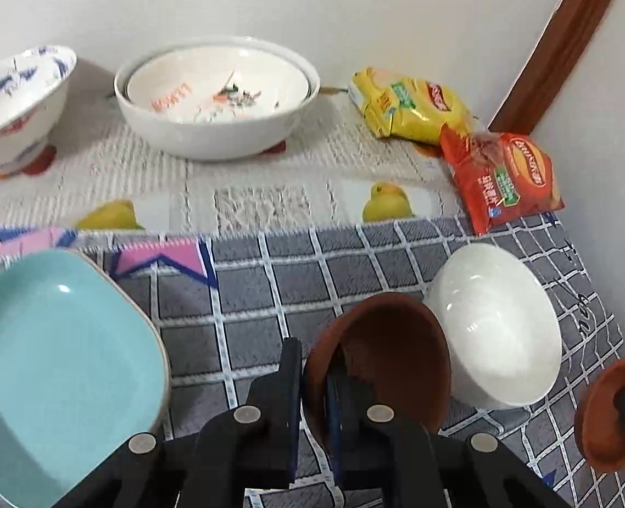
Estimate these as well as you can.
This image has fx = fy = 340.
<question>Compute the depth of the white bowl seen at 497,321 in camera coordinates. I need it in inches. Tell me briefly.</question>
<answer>Around 9.5in.</answer>
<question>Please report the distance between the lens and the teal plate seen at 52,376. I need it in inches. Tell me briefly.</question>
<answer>5.9in or so.</answer>
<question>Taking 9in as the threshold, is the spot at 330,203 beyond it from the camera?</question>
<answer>Yes</answer>
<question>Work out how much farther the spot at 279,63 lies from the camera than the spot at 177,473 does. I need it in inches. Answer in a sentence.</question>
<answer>My estimate is 10.7in.</answer>
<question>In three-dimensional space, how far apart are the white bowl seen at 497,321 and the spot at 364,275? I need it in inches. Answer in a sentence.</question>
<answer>It comes to 4.6in.</answer>
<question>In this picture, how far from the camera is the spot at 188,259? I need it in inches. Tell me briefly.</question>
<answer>Looks like 9.2in.</answer>
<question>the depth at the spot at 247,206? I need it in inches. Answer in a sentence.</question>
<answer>The spot at 247,206 sits about 10.7in away.</answer>
